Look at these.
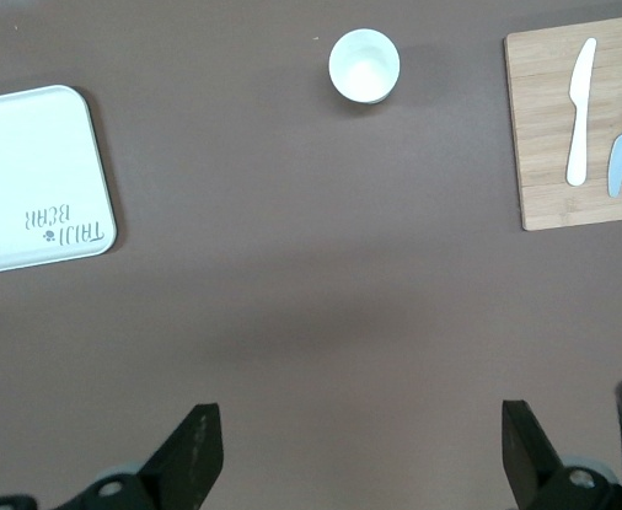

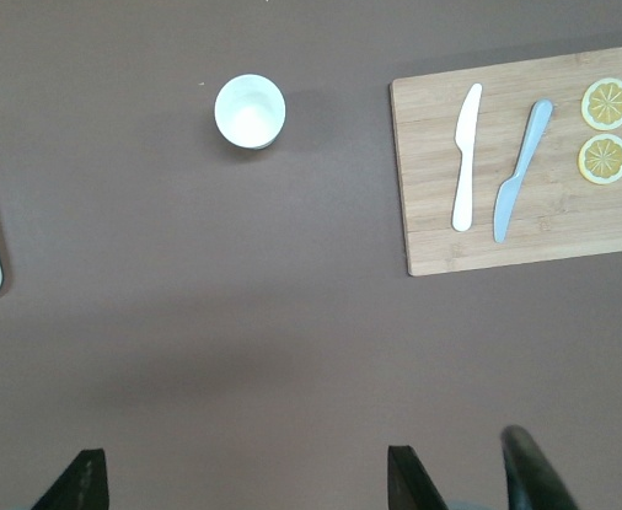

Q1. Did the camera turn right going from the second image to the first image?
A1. no

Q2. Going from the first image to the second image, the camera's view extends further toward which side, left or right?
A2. right

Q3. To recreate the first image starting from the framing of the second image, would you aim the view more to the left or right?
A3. left

